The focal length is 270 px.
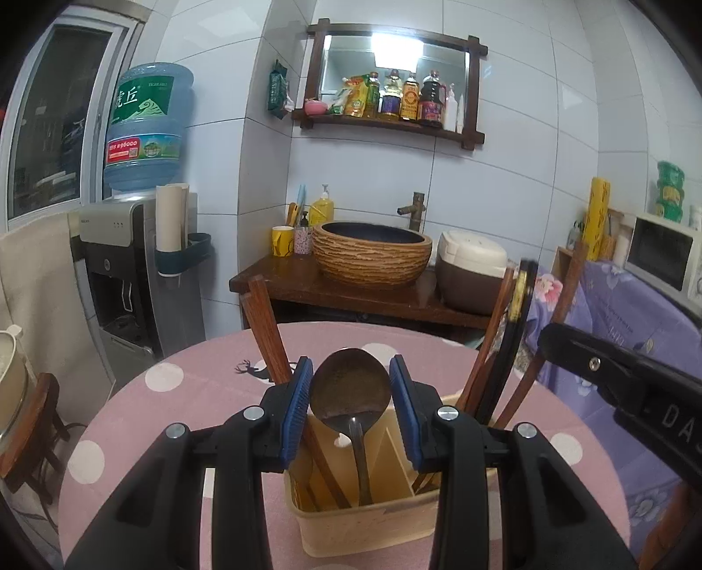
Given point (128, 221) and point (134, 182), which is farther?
point (134, 182)

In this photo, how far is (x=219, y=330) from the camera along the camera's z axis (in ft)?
2.948

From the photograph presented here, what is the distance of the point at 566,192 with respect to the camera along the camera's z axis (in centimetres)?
89.7

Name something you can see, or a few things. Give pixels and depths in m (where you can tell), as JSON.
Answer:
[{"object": "woven basin", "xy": [372, 259], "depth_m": 0.700}, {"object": "rice cooker", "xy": [472, 272], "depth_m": 0.621}, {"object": "wooden stand", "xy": [351, 298], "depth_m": 0.709}, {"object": "water dispenser", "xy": [131, 262]}, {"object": "pink dotted table", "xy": [175, 394], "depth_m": 0.314}, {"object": "dark metal spoon", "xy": [349, 390], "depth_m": 0.117}]

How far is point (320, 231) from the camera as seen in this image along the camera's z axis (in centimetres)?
76.9

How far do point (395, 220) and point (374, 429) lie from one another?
99.9 centimetres

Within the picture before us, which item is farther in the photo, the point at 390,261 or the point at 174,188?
the point at 390,261

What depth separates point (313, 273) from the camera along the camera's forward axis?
85.1 centimetres

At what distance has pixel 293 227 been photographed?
101.6cm

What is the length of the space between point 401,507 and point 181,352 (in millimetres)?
441

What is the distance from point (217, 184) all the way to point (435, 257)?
850 mm

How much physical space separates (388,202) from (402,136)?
0.291 metres

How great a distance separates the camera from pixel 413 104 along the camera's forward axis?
0.806 m

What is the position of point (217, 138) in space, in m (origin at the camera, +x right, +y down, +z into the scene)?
(-0.403, -0.470, 0.638)

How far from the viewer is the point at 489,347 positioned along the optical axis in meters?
0.172

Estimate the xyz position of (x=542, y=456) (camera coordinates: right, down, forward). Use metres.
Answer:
(0.054, 0.046, 0.051)

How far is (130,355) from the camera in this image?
0.619m

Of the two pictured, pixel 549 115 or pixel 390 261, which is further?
pixel 549 115
